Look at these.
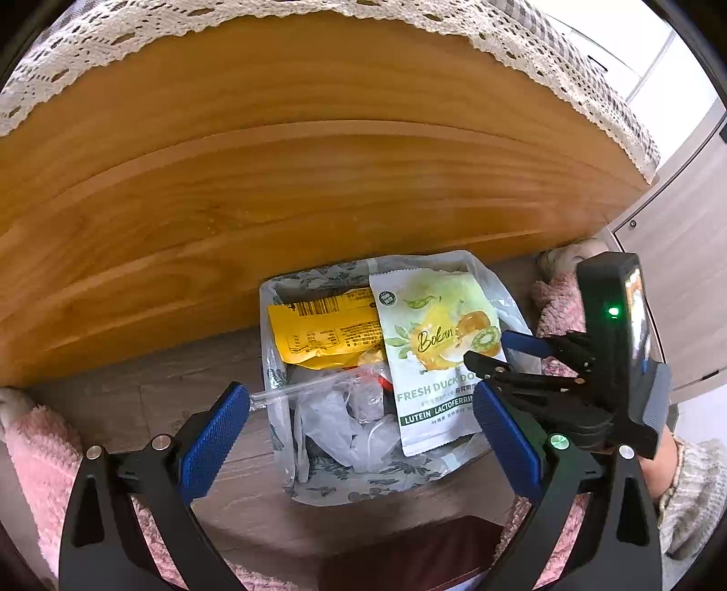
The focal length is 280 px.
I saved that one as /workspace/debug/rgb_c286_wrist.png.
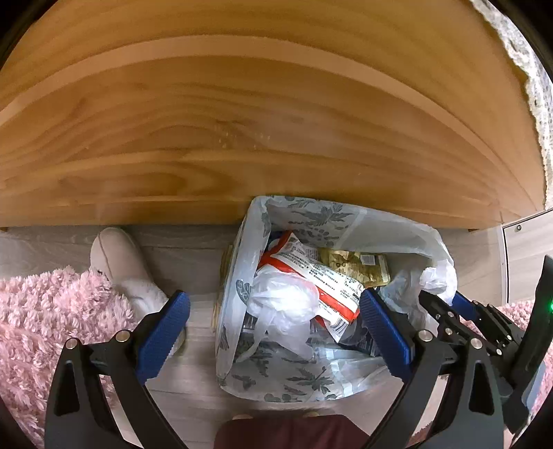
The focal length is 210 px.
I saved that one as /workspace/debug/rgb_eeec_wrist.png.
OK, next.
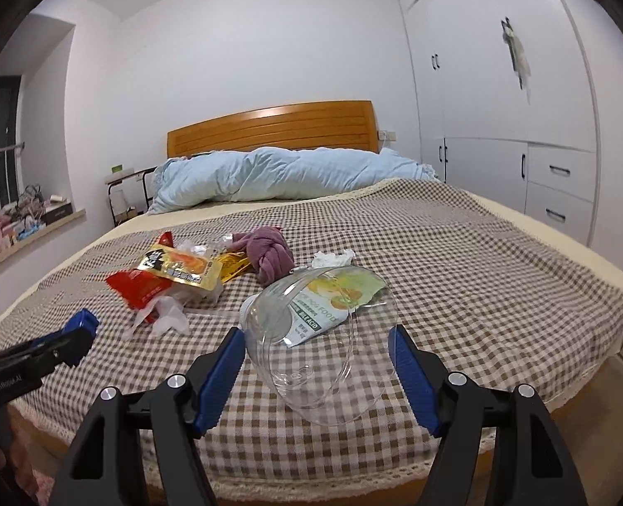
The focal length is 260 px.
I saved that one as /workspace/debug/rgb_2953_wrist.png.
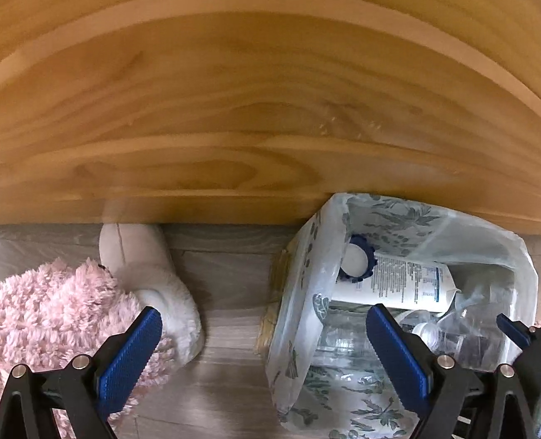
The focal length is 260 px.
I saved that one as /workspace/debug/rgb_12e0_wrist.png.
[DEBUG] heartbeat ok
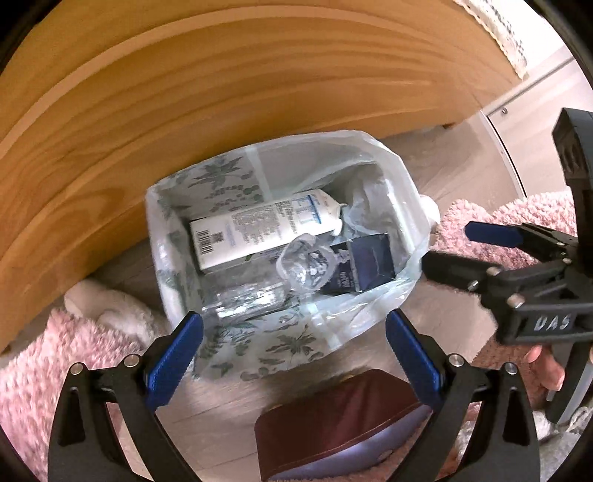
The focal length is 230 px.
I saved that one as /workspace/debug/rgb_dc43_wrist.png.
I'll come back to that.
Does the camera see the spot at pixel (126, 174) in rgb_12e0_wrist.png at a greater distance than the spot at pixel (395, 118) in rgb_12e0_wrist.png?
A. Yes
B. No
A. Yes
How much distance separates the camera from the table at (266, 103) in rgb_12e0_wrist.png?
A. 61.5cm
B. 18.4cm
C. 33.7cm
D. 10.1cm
D. 10.1cm
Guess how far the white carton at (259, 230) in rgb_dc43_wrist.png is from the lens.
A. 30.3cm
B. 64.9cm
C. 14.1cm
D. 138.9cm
A. 30.3cm
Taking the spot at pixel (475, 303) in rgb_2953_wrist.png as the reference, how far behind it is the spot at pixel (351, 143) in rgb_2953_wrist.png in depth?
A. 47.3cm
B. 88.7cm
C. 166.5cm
C. 166.5cm
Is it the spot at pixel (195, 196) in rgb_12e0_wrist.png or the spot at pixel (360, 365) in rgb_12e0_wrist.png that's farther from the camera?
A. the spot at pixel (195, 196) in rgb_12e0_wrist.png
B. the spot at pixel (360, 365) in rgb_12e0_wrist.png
B. the spot at pixel (360, 365) in rgb_12e0_wrist.png
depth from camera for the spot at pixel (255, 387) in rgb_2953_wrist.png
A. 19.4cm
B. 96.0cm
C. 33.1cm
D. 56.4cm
A. 19.4cm
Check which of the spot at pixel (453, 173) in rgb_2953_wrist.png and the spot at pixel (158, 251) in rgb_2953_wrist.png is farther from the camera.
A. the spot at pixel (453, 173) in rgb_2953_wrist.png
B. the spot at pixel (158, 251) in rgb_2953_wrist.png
A. the spot at pixel (453, 173) in rgb_2953_wrist.png
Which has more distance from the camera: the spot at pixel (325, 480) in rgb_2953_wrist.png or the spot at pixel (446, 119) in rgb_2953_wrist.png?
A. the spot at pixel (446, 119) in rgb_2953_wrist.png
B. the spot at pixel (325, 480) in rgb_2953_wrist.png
A. the spot at pixel (446, 119) in rgb_2953_wrist.png
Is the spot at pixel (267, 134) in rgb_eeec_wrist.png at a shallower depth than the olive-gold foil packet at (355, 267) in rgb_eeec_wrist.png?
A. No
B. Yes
B. Yes
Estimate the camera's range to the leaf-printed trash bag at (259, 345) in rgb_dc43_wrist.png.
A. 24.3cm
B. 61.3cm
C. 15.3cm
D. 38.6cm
A. 24.3cm
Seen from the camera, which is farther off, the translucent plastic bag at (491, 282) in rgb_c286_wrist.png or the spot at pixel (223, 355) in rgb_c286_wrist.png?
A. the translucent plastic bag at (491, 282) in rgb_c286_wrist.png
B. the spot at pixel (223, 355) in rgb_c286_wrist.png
B. the spot at pixel (223, 355) in rgb_c286_wrist.png
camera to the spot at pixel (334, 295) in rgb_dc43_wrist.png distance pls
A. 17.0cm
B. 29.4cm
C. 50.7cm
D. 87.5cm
B. 29.4cm
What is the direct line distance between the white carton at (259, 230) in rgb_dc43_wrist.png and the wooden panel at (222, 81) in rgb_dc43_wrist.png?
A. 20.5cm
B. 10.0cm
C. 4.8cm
A. 20.5cm
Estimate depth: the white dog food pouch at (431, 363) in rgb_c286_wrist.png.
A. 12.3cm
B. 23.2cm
B. 23.2cm
